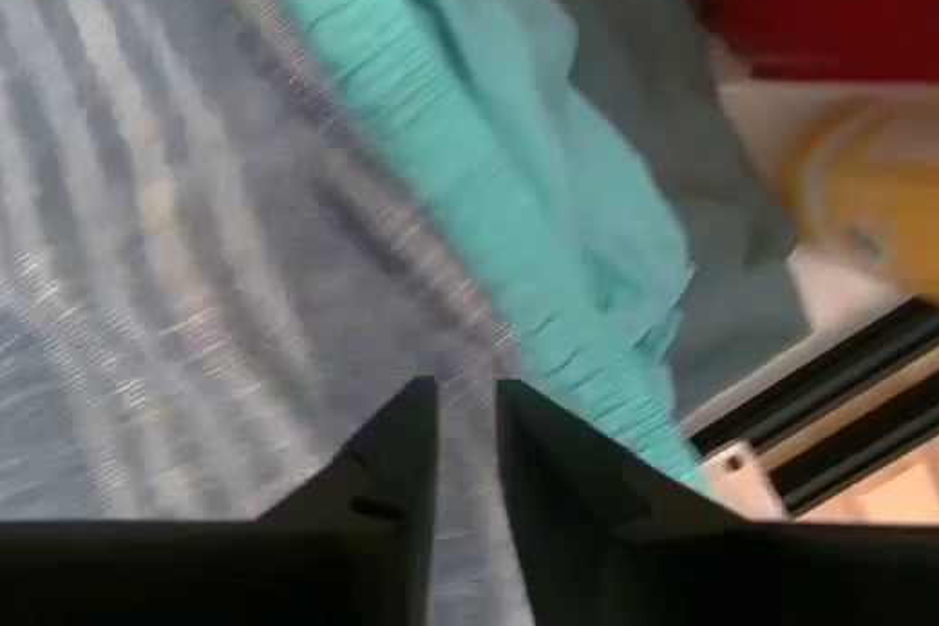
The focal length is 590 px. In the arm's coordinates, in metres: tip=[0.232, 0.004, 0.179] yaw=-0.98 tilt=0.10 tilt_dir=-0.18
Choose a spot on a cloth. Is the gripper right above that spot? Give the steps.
Cloth: at (641, 73)
Spot straight below the gripper: (408, 253)
Gap right in the image ~ 0.093 m
Gap up in the image ~ 0.071 m
Image right, in the arm's axes = (cos(yaw), sin(yaw)) = (cos(-0.98), sin(-0.98)) = (0.557, -0.830)
Image up, in the arm's axes = (-sin(yaw), cos(yaw)) = (0.830, 0.557)
Move = gap right * image right + gap up * image up = 0.093 * (0.557, -0.830) + 0.071 * (0.830, 0.557) = (0.111, -0.038) m
New position = tip + move = (0.232, 0.004) + (0.111, -0.038) = (0.343, -0.034) m
Length of the move = sqrt(0.111**2 + (-0.038)**2) = 0.117 m
Lined up (within 0.02 m)? 0.117 >= 0.02, so no
